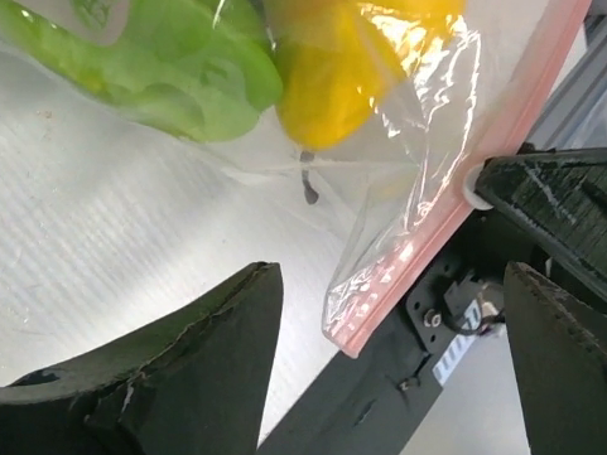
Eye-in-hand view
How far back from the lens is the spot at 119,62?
Approximately 14.9 centimeters.
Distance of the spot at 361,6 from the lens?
15.2 centimeters or so.
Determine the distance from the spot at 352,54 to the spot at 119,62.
~6.1 centimeters
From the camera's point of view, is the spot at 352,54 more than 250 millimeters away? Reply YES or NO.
NO
